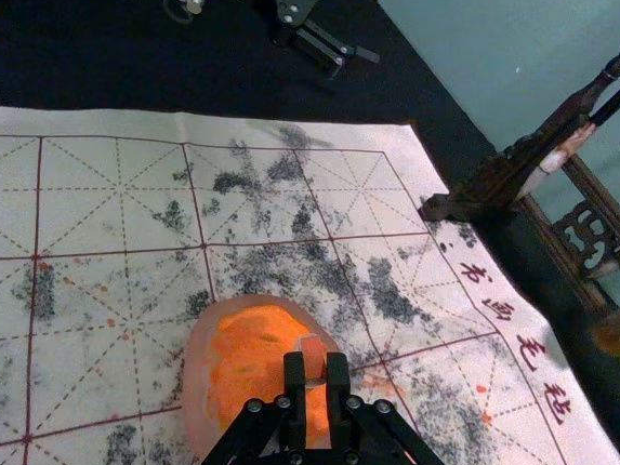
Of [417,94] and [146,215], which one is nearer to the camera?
[146,215]

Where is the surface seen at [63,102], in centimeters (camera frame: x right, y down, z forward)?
(-19.1, -10.1, 32.0)

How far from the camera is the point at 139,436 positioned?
20.6cm

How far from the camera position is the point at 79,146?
0.299 m

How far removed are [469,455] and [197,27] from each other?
1.497 ft

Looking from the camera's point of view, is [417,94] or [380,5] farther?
[380,5]

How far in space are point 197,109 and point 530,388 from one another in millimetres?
336

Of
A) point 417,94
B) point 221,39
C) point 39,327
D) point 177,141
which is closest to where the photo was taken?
point 39,327

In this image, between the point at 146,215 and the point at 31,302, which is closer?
the point at 31,302

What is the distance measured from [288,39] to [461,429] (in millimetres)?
271

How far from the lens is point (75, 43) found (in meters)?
0.366

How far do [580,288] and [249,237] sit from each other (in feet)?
0.772

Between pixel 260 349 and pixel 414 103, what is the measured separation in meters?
0.377

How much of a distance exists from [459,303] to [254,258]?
161 mm

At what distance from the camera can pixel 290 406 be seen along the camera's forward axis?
0.137 metres

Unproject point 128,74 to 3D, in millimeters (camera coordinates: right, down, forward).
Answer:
(-160, -139, 365)

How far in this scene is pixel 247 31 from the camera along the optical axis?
0.478 meters

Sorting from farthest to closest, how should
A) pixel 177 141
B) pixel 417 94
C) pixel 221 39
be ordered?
pixel 417 94 → pixel 221 39 → pixel 177 141

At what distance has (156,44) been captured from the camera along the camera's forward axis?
1.329 ft

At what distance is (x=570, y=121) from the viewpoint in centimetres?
30.6

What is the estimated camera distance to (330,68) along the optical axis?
0.285 metres

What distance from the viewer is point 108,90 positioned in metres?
0.344

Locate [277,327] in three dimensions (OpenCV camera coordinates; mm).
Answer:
(-19, 56, 251)
